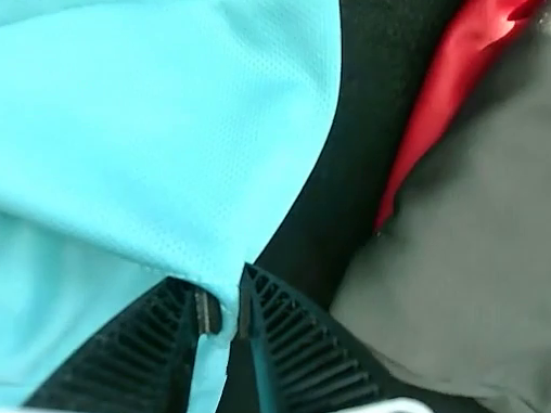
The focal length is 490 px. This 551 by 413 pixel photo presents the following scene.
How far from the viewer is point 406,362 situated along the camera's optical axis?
170mm

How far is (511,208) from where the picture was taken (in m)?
0.158

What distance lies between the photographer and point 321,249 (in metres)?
0.202

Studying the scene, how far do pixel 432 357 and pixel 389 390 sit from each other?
0.090 m

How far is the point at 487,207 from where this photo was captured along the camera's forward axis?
15.8cm

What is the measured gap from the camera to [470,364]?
6.79 inches

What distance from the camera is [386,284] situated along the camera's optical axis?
0.170 m

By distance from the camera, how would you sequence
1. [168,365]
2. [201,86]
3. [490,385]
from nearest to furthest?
1. [168,365]
2. [201,86]
3. [490,385]

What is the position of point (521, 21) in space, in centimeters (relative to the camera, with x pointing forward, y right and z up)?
(16.6, 8.1, 6.1)

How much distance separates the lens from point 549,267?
160 millimetres

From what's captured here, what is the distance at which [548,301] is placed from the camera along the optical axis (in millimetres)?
164

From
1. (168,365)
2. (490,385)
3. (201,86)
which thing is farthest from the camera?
(490,385)

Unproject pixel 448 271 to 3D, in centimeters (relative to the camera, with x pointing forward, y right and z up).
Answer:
(16.3, 5.5, -2.1)

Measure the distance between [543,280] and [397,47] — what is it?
93mm

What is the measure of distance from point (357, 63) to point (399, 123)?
0.028 m

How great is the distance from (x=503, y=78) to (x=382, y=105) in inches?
1.65

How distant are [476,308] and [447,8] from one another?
106mm

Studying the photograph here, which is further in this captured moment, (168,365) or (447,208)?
(447,208)

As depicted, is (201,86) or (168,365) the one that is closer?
(168,365)

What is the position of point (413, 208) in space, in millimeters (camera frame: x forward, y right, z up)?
(168, 46, -1)

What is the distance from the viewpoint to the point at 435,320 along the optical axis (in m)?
0.166

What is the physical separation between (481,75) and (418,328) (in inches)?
3.48

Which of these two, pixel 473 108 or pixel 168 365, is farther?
pixel 473 108
